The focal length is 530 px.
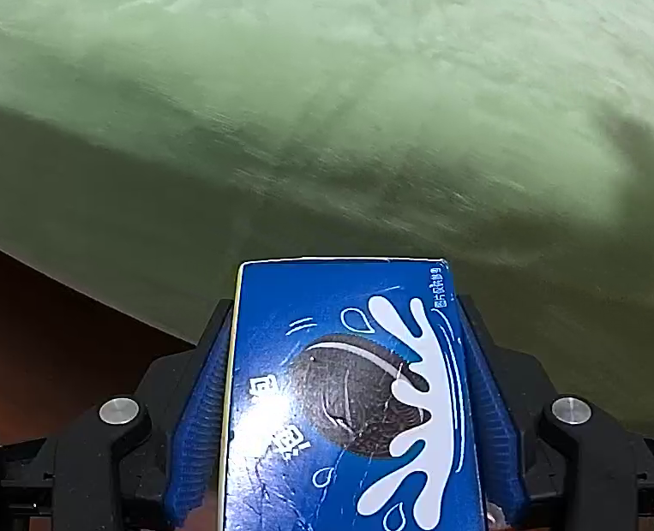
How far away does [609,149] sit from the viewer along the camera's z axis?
0.774ft

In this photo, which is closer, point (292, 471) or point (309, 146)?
point (292, 471)

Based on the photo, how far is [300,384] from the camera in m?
0.10

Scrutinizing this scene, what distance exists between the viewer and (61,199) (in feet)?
1.07

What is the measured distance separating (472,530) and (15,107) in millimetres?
309

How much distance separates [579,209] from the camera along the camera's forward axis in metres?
0.23

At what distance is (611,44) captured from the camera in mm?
290

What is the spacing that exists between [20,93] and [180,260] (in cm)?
14.7

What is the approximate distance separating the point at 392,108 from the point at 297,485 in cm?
18.9

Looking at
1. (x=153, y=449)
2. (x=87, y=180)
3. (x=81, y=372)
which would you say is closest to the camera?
(x=153, y=449)

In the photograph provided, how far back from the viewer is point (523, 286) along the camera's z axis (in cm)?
26.2

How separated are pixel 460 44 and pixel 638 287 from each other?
6.44 inches

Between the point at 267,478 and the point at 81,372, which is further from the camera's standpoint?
the point at 81,372

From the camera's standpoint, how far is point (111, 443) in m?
0.07

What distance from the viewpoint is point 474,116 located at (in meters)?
0.24

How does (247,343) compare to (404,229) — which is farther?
(404,229)

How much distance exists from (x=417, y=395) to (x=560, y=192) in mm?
170

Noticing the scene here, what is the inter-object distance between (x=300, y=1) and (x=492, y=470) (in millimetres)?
261

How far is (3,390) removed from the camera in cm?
60.0

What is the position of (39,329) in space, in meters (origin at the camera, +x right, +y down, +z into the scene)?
(-0.395, 0.100, 0.653)

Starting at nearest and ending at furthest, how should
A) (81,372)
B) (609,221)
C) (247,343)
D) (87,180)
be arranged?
(247,343)
(609,221)
(87,180)
(81,372)

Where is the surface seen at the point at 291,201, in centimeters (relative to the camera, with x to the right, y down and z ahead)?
(-1.8, -3.1, 26.0)

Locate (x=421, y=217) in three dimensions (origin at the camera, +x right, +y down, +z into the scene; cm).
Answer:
(4.5, -2.2, 24.8)
